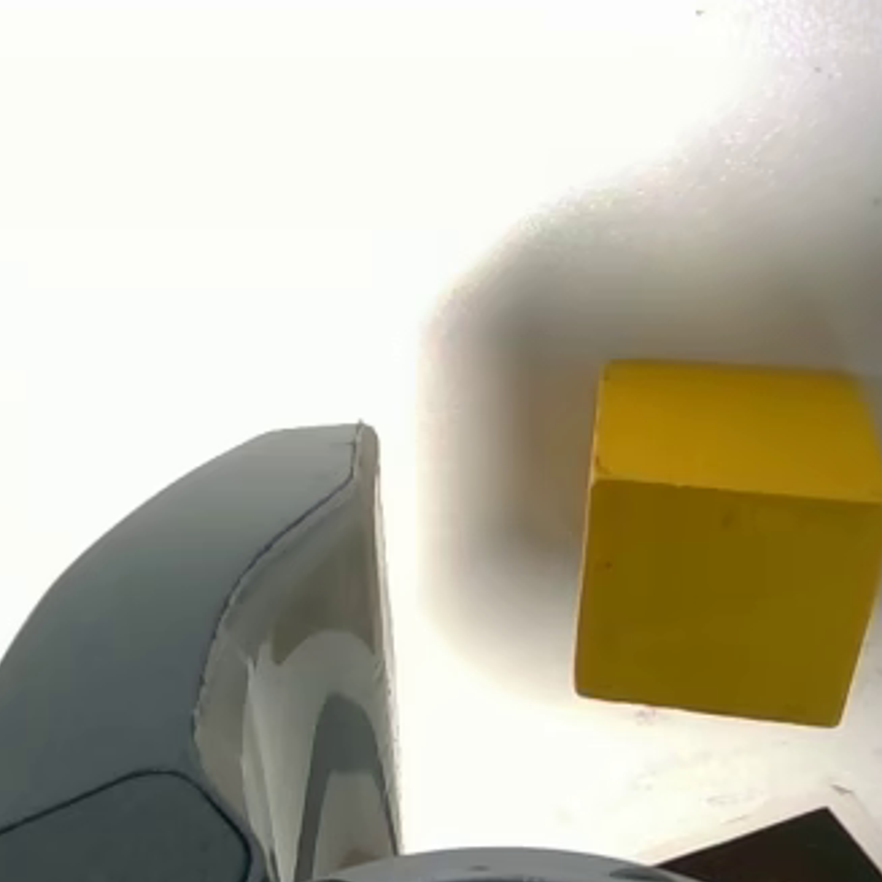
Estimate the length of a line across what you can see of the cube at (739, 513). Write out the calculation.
Actual span: about 5.5 cm
Opposite edges: (718, 713), (756, 367)
Span in the image = sqrt((756 - 718)^2 + (713 - 367)^2) = 348 px
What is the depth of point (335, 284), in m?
0.181
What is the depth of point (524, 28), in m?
0.152
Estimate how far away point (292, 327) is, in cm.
18.7
